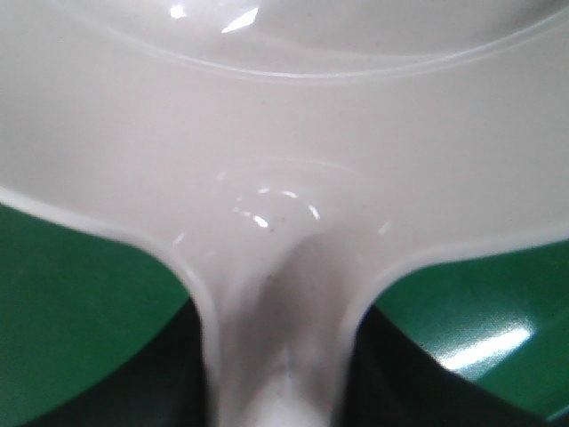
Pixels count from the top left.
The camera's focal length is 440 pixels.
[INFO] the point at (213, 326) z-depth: 0.090m
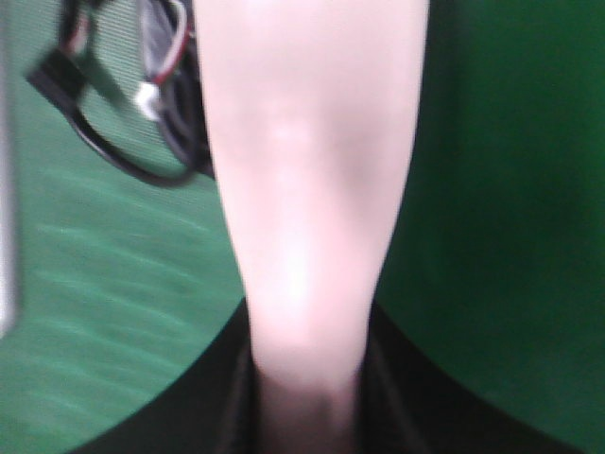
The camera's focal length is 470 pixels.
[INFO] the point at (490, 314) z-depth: 0.170m
